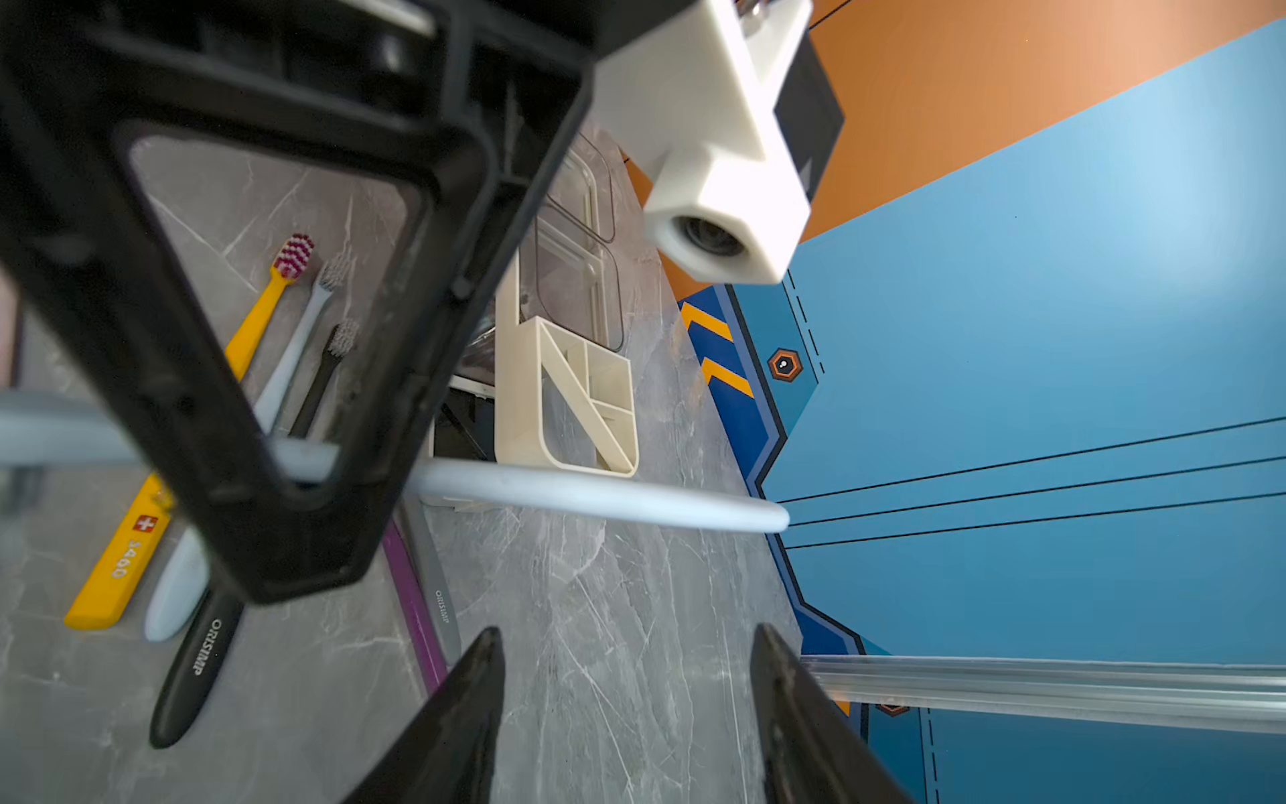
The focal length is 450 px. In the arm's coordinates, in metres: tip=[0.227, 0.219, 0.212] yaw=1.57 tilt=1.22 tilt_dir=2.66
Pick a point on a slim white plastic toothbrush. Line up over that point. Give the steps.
Slim white plastic toothbrush: pixel (185, 576)
Spot straight below the gripper: (281, 657)
Gap right in the picture ≈ -0.045 m
Gap up in the picture ≈ 0.026 m
Picture right, in the arm's axes = (cos(yaw), sin(yaw)) = (cos(1.57), sin(1.57)) = (0.001, 1.000)
Picture up, in the arm's axes = (-sin(yaw), cos(yaw)) = (-1.000, 0.001)
Move = gap right · picture right + gap up · picture up = -0.045 · (0.001, 1.000) + 0.026 · (-1.000, 0.001) = (-0.026, -0.045) m
Goal = tip + move = (0.227, 0.219) + (-0.026, -0.045) = (0.201, 0.174) m
Distance to move = √((-0.026)² + (-0.045)²) = 0.052 m
Lined up before the move (within 0.02 m)? 0.052 ≥ 0.02, so no
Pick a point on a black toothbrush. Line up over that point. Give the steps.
Black toothbrush: pixel (207, 640)
Spot straight below the gripper: (281, 657)
Gap right in the picture ≈ -0.030 m
Gap up in the picture ≈ 0.005 m
Picture right, in the arm's axes = (cos(yaw), sin(yaw)) = (cos(1.57), sin(1.57)) = (0.001, 1.000)
Picture up, in the arm's axes = (-sin(yaw), cos(yaw)) = (-1.000, 0.001)
Move = gap right · picture right + gap up · picture up = -0.030 · (0.001, 1.000) + 0.005 · (-1.000, 0.001) = (-0.005, -0.030) m
Goal = tip + move = (0.227, 0.219) + (-0.005, -0.030) = (0.222, 0.189) m
Distance to move = √((-0.005)² + (-0.030)²) = 0.030 m
Lined up before the move (within 0.02 m)? 0.030 ≥ 0.02, so no
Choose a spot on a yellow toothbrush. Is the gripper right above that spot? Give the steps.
Yellow toothbrush: pixel (96, 612)
Spot straight below the gripper: (281, 657)
Gap right in the picture ≈ -0.065 m
Gap up in the picture ≈ 0.012 m
Picture right, in the arm's axes = (cos(yaw), sin(yaw)) = (cos(1.57), sin(1.57)) = (0.001, 1.000)
Picture up, in the arm's axes = (-sin(yaw), cos(yaw)) = (-1.000, 0.001)
Move = gap right · picture right + gap up · picture up = -0.065 · (0.001, 1.000) + 0.012 · (-1.000, 0.001) = (-0.012, -0.065) m
Goal = tip + move = (0.227, 0.219) + (-0.012, -0.065) = (0.215, 0.154) m
Distance to move = √((-0.012)² + (-0.065)²) = 0.066 m
Lined up (within 0.02 m)? 0.066 ≥ 0.02, so no
